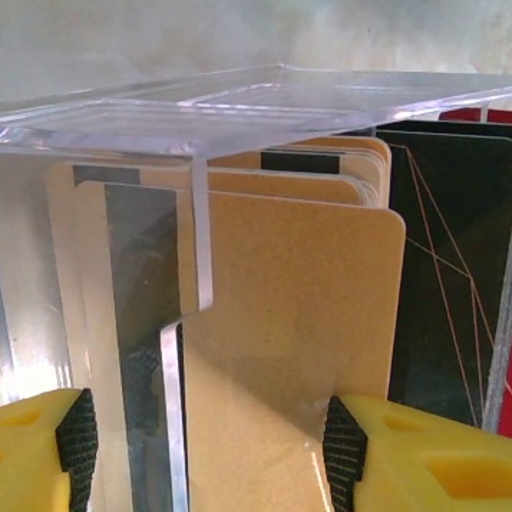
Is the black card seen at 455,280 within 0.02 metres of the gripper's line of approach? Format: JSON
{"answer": false}
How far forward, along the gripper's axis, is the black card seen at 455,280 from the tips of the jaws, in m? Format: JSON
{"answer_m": 0.015}
